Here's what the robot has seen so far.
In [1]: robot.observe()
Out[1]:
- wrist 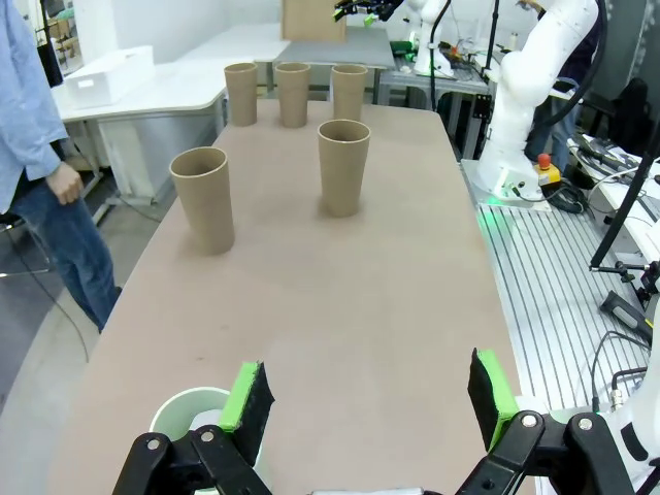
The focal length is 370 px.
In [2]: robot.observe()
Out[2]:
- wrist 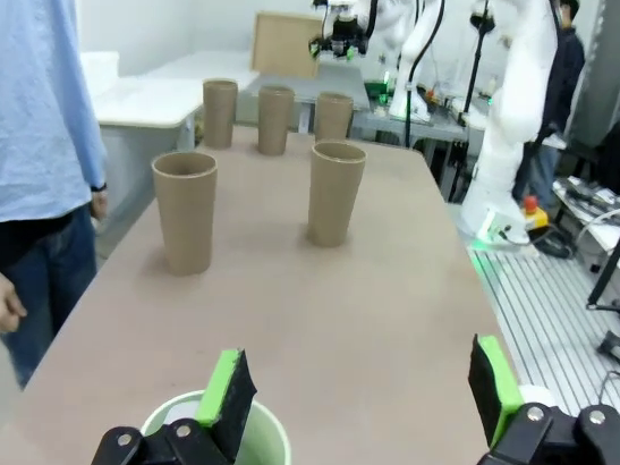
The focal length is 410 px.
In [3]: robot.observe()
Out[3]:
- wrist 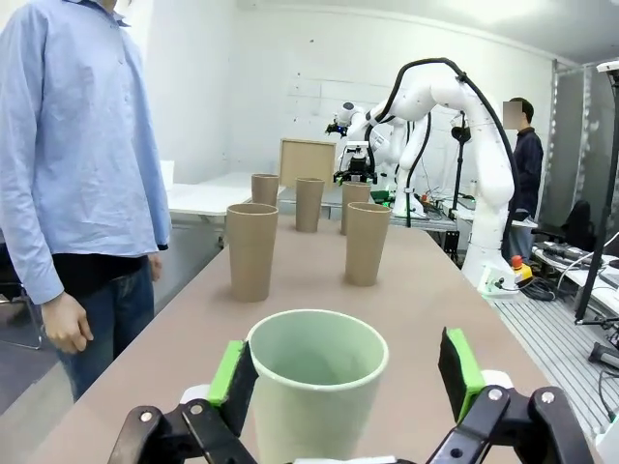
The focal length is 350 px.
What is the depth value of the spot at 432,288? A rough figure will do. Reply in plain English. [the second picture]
The spot at 432,288 appears at a camera distance of 63 centimetres.
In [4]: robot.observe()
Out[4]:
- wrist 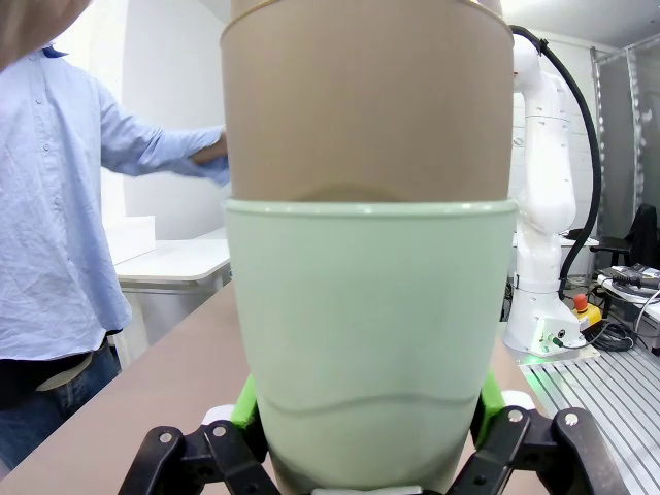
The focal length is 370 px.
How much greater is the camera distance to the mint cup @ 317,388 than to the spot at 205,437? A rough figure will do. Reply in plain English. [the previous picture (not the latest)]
From the camera, the mint cup @ 317,388 is more distant than the spot at 205,437 by 8 centimetres.
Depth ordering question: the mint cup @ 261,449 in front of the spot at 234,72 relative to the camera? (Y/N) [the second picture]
Y
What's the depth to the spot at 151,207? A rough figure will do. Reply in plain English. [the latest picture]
In camera coordinates, the spot at 151,207 has a depth of 200 centimetres.
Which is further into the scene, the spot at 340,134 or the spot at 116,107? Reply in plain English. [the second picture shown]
Of the two, the spot at 340,134 and the spot at 116,107, the farther is the spot at 116,107.
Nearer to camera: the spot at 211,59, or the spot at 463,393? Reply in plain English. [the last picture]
Of the two, the spot at 211,59 and the spot at 463,393, the one nearest the camera is the spot at 463,393.
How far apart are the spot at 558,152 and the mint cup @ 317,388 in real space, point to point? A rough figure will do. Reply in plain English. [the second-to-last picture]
The vector from the spot at 558,152 to the mint cup @ 317,388 has a length of 466 centimetres.
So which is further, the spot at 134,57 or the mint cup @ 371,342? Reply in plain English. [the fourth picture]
Between the spot at 134,57 and the mint cup @ 371,342, the object deeper in the scene is the spot at 134,57.
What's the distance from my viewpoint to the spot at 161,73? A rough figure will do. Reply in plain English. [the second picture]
Judging by eye, the spot at 161,73 is 229 centimetres from the camera.
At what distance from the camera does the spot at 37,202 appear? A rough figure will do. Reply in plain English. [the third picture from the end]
The spot at 37,202 sits 59 centimetres from the camera.
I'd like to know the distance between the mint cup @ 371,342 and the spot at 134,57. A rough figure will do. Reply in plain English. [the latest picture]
Taking depth into account, the mint cup @ 371,342 and the spot at 134,57 are 226 centimetres apart.
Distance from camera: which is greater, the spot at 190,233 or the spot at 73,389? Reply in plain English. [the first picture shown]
Of the pair the spot at 190,233 and the spot at 73,389, the one farther out is the spot at 73,389.
